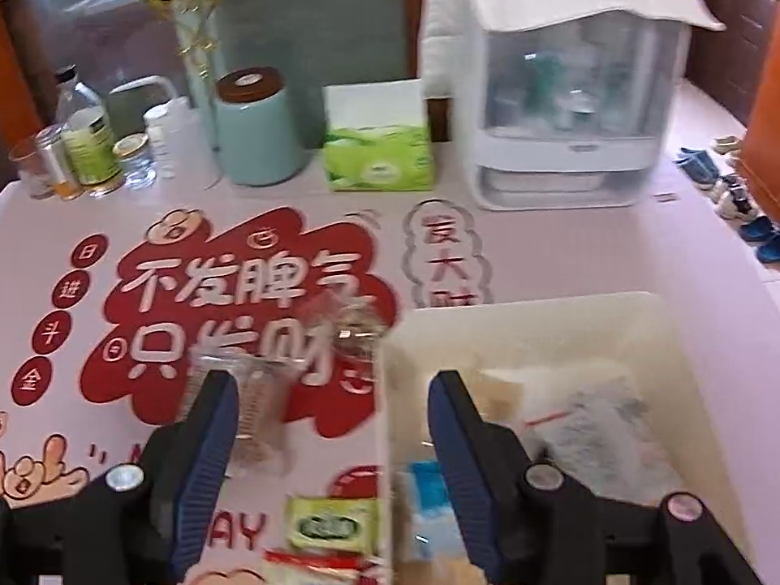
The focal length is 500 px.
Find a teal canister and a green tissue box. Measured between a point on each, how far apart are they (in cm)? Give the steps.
Teal canister: at (260, 149), depth ≈ 61.4 cm
Green tissue box: at (377, 131), depth ≈ 59.4 cm
Offset in the image plane ≈ 14.8 cm
Depth offset = 61.4 - 59.4 = 2.0 cm
Straight-line distance = √(offset in the image plane² + depth offset²) = √(14.8² + 2.0²) = 14.9 cm
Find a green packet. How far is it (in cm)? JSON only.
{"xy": [319, 523], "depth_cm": 31.8}
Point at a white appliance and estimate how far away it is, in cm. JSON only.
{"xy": [558, 51], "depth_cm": 44.0}
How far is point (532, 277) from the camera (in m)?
0.489
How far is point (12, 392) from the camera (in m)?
0.437
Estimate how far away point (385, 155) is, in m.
0.584
